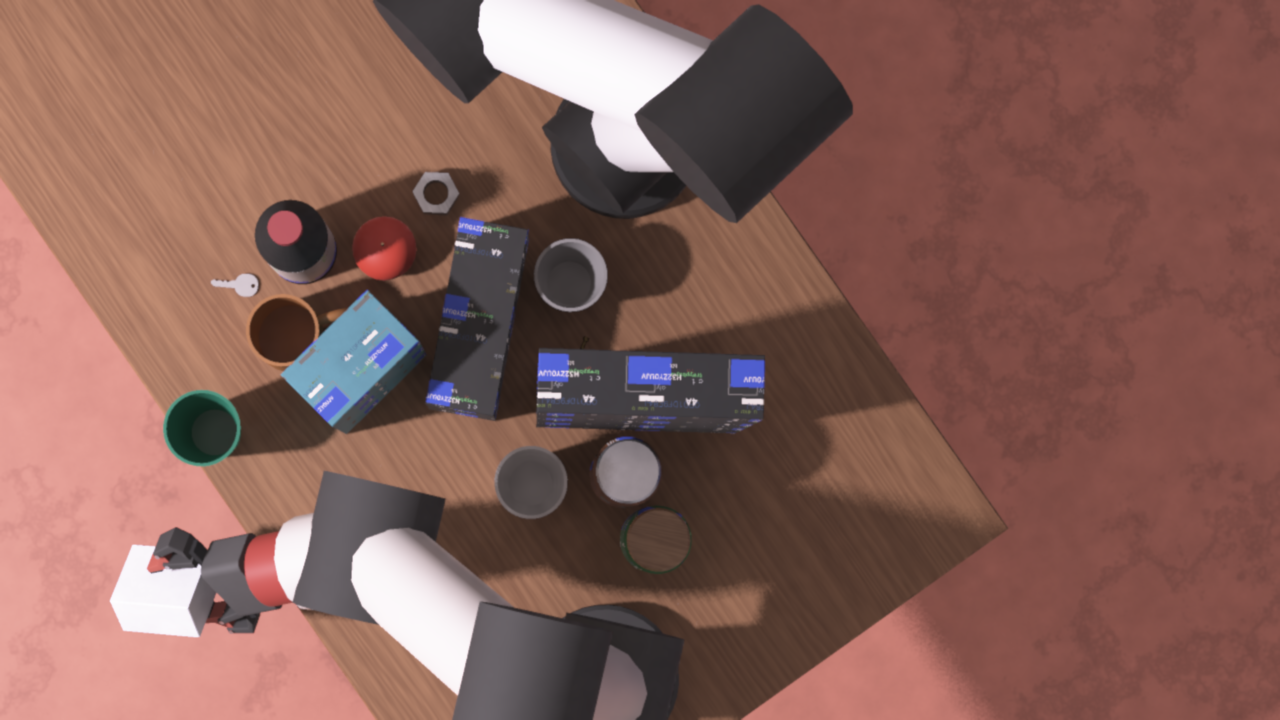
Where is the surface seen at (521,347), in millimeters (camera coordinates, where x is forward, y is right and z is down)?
(2369, -114, -12)

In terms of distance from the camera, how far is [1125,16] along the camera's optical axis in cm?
323.2

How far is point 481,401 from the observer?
2.26 m

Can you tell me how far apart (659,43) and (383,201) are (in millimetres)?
631

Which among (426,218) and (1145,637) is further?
(1145,637)

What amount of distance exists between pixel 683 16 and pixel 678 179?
0.90 m

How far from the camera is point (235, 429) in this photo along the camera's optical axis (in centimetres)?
234.7

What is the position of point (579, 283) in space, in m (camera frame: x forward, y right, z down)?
(2.372, -0.059, -0.074)

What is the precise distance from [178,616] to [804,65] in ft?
2.63

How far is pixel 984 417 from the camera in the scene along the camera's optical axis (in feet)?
10.45

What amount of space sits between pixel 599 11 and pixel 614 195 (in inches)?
16.31

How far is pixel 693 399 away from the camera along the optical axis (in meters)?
2.08

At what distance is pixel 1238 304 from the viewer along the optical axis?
3.21 meters

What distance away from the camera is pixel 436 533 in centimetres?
210.0

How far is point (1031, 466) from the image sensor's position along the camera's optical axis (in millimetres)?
3184

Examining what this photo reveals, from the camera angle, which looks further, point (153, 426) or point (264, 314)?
point (153, 426)

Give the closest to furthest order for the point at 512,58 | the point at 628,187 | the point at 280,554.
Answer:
the point at 512,58 < the point at 280,554 < the point at 628,187
